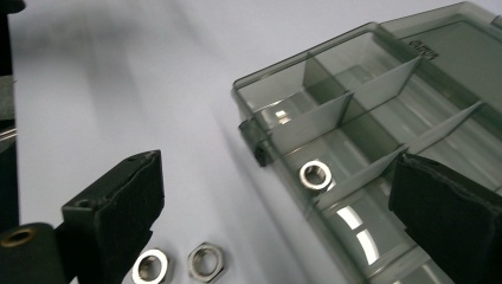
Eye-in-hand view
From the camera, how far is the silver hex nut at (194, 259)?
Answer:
6.1 inches
